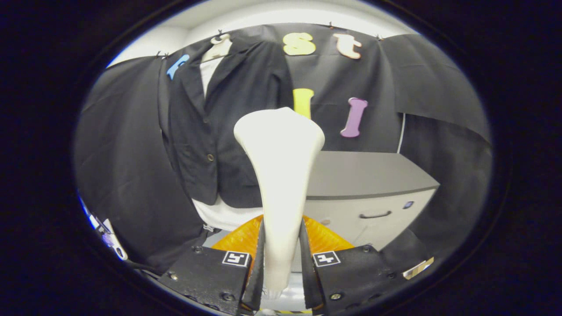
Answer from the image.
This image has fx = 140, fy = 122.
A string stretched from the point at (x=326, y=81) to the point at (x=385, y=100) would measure 33.8 cm.
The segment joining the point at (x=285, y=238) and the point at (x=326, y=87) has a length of 60.8 cm.
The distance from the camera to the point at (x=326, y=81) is 48.7 cm.
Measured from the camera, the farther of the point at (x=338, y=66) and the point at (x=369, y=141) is the point at (x=369, y=141).
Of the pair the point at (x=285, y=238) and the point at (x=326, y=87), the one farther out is the point at (x=326, y=87).
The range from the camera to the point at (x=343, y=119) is 55.4 cm.
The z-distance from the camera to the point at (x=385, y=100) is 51.4 cm.
